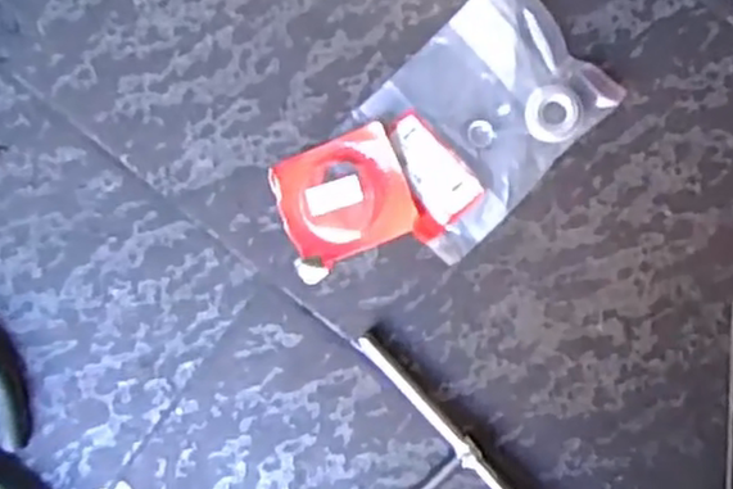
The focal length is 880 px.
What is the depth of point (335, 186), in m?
0.545
